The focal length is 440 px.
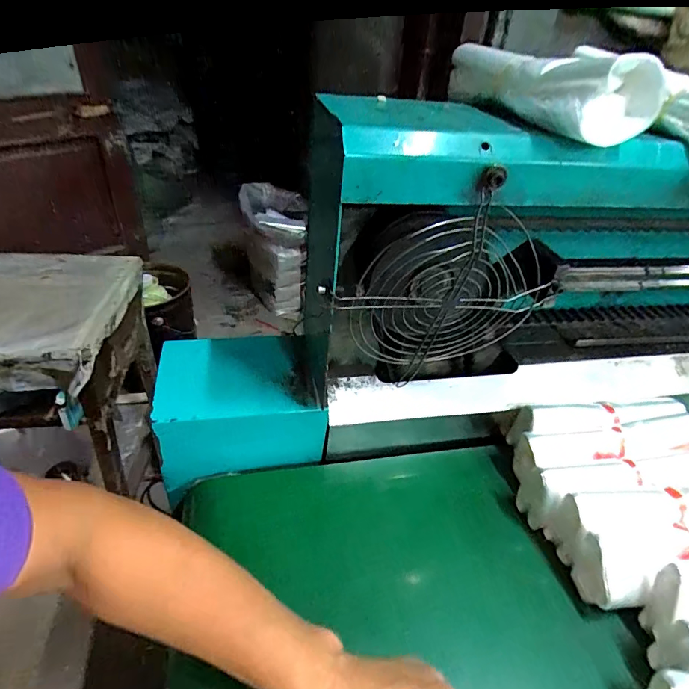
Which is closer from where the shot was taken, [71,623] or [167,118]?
[71,623]

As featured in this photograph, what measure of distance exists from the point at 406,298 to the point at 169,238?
6.836 feet

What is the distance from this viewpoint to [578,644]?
14.54 inches

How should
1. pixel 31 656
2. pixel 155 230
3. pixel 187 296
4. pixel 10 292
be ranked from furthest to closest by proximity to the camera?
pixel 155 230 > pixel 187 296 > pixel 10 292 > pixel 31 656

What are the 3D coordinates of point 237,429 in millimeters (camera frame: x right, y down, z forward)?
(-106, 84, 431)

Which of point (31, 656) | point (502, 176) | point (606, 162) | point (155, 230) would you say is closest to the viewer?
point (502, 176)

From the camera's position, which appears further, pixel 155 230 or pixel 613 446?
pixel 155 230

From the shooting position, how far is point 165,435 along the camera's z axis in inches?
16.36

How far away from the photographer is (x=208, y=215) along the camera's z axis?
2.191m

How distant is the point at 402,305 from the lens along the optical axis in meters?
0.361

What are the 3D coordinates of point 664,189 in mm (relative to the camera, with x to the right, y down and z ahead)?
(247, -120, 337)

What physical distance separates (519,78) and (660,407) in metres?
0.397

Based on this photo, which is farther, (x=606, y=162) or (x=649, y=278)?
(x=649, y=278)

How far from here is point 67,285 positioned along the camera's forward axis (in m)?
0.927

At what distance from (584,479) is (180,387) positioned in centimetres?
40.2

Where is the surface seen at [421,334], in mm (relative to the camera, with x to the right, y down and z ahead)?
(70, -9, 400)

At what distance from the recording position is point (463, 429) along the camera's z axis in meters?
0.507

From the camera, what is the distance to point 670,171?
0.333 metres

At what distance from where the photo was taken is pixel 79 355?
763 millimetres

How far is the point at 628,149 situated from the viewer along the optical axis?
1.068 ft

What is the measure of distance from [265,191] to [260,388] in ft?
4.762

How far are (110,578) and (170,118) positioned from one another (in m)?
2.691

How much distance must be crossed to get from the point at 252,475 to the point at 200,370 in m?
0.126
